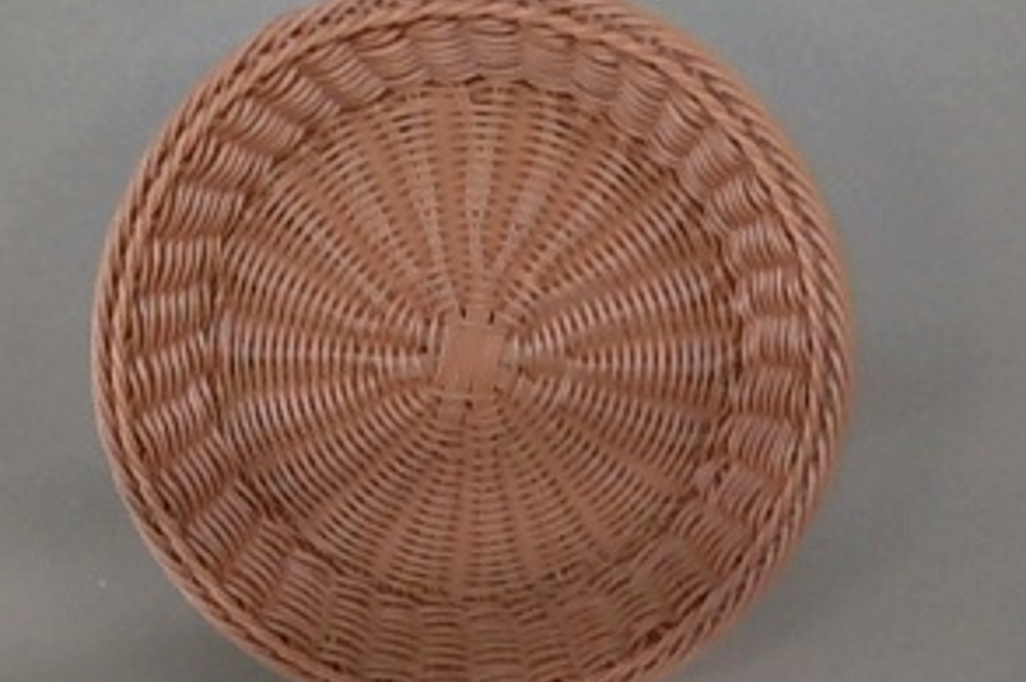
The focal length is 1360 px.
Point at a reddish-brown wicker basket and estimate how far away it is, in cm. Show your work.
Position in the image: (470, 302)
Opposite edges: (135, 178), (805, 513)
Span in pixels = √((805 − 135)² + (513 − 178)²) = 749 px
Physical span ≈ 28.7 cm
Depth = focal length × physical span / span in pixels = 1360 × 28.7 / 749 = 52.1 cm
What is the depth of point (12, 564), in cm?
60.5
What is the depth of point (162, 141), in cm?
50.0
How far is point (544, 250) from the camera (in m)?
0.554
